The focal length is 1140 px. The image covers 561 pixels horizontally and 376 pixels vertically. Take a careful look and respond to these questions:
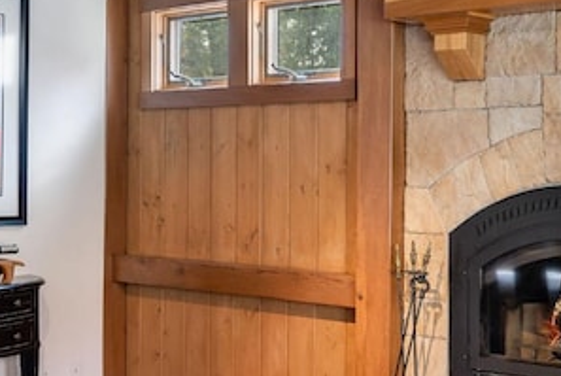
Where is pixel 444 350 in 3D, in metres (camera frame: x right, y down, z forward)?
(0.62, 0.61, 4.27)

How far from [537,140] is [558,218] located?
0.95ft

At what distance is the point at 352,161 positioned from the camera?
473 centimetres

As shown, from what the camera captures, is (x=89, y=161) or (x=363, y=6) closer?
(x=363, y=6)

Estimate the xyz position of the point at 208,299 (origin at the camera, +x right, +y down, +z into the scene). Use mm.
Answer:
(-332, 521, 5394)

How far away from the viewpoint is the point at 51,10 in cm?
551

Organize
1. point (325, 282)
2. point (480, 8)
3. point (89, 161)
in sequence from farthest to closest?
point (89, 161), point (325, 282), point (480, 8)

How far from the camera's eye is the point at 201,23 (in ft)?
18.1

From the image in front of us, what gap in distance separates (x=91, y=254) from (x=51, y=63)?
943 millimetres

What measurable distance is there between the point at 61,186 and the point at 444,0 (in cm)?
231

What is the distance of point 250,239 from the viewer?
5.16m

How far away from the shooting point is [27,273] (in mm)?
5407

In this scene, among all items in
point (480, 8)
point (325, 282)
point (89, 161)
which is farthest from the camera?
point (89, 161)

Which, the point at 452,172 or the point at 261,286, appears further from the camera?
the point at 261,286

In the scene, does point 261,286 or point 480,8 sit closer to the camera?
point 480,8

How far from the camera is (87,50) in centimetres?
565

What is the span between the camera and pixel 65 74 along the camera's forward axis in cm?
557

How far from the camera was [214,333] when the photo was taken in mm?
5349

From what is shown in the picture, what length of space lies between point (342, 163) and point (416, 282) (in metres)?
0.68

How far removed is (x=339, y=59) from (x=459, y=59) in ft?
2.67

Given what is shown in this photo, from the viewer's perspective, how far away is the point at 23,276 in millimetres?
5281

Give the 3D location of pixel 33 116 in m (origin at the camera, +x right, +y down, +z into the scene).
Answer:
(-1.14, -0.33, 5.44)

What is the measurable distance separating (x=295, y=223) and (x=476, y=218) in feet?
3.38
